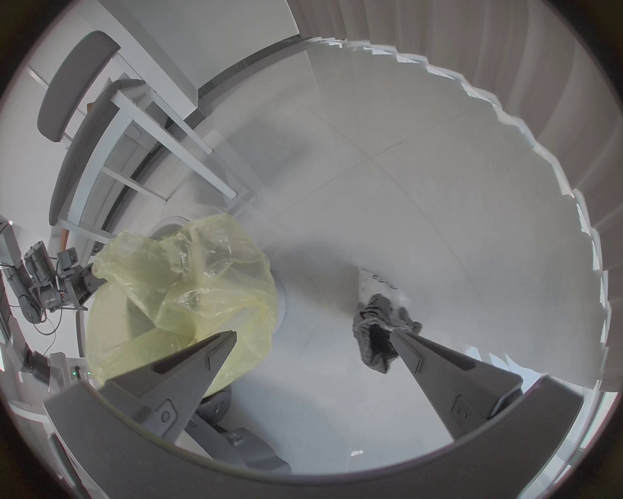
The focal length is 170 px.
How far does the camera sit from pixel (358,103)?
47.0cm
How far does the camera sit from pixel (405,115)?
40.4cm
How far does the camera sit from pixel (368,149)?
40.7cm
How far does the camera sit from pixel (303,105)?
54.6cm
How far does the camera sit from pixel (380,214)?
35.7cm
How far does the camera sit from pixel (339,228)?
37.5cm
